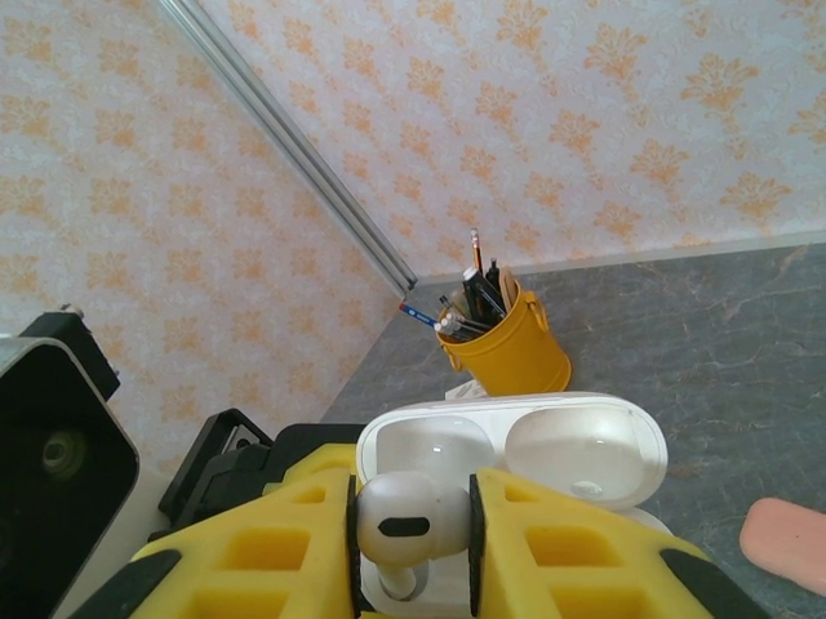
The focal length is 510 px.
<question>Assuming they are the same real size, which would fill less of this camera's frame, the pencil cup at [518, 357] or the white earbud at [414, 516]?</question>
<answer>the pencil cup</answer>
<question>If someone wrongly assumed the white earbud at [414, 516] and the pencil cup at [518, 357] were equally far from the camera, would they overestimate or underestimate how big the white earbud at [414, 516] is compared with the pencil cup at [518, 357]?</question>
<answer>overestimate</answer>
